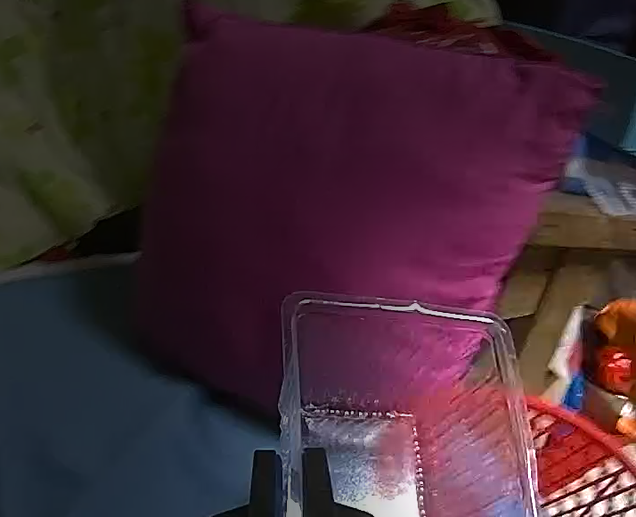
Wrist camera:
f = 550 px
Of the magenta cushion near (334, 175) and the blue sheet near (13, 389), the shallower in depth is the magenta cushion.
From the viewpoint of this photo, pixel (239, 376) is 49 centimeters away.
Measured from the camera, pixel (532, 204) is 38 centimeters away.
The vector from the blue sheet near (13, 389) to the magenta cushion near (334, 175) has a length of 37 centimeters.
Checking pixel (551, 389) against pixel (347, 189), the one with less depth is pixel (347, 189).
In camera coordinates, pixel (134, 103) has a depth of 76 centimeters.
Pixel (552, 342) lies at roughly 69 centimeters from the camera.
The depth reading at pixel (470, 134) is 37 centimeters.
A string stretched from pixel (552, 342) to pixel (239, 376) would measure 44 centimeters.
